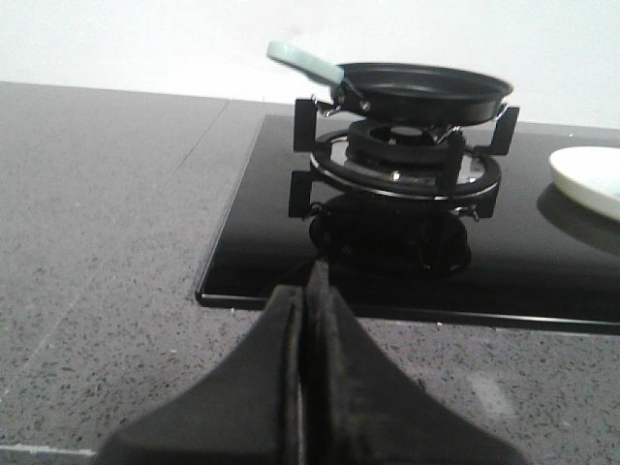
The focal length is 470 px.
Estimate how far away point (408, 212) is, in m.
0.362
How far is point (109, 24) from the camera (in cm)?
65.3
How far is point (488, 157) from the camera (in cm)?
46.7
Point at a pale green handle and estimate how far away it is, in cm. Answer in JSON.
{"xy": [302, 58], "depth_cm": 31.5}
